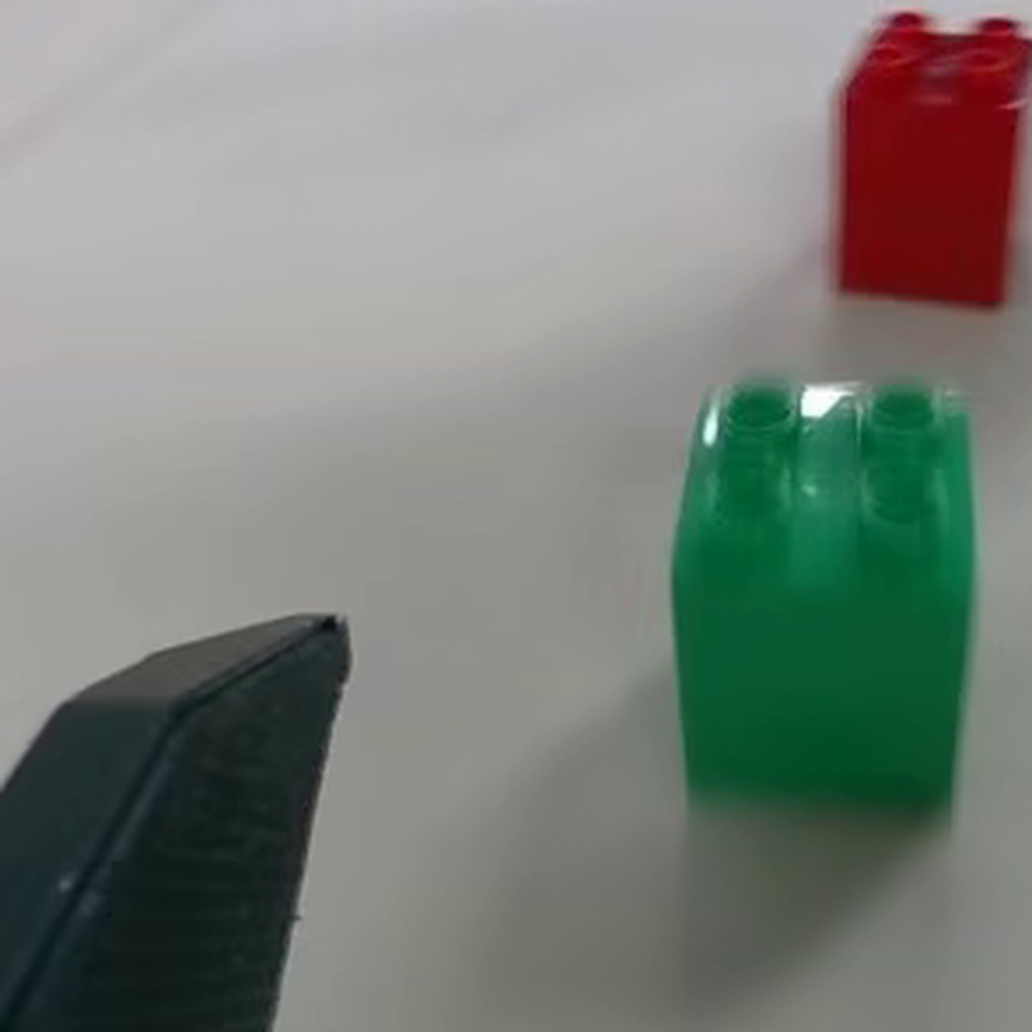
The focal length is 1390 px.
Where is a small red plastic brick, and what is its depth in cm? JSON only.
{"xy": [932, 99], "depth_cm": 24.7}
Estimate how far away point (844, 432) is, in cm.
16.2
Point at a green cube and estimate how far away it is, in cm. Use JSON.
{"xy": [823, 547], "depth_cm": 15.0}
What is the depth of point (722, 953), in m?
0.154
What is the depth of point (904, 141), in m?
0.253
